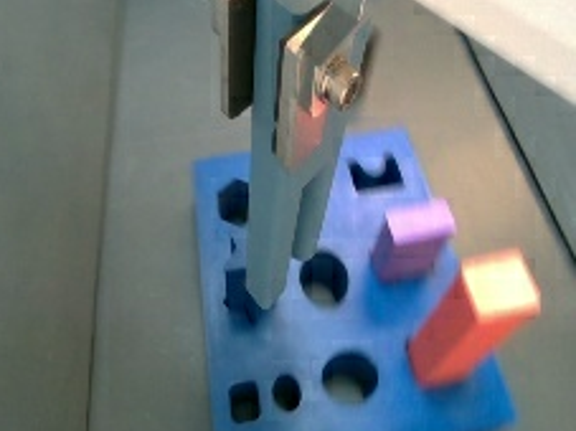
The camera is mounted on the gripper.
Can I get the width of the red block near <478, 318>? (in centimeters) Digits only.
4.5
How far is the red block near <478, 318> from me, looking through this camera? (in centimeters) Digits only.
22.8
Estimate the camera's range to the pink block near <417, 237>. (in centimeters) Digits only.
30.7
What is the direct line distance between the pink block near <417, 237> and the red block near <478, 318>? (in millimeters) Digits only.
84
